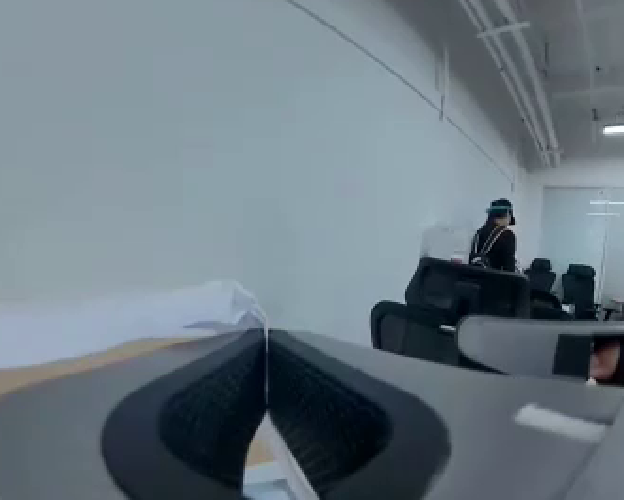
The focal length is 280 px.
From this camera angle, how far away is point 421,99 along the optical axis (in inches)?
67.91

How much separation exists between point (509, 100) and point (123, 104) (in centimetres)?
476.3

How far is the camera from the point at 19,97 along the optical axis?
1.485ft

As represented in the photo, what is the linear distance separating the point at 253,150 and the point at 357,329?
3.510ft

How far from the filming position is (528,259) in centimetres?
440.6

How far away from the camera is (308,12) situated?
3.349 feet

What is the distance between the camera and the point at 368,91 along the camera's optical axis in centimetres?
135.4

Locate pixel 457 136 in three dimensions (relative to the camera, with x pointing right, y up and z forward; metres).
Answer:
(1.239, 0.895, 2.158)

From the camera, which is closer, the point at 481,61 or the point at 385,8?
the point at 385,8

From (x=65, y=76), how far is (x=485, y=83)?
373.0 centimetres

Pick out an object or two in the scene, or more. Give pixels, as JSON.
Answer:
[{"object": "sheet", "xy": [76, 325]}]

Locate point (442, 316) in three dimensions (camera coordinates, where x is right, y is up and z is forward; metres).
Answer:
(0.352, -0.185, 0.764)

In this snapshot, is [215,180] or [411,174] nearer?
[215,180]

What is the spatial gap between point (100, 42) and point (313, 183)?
950 mm

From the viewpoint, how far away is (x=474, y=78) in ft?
8.011

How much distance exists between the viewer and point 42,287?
0.602 meters

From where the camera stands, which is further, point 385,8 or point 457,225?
point 457,225

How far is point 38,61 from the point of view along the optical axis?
45.6cm
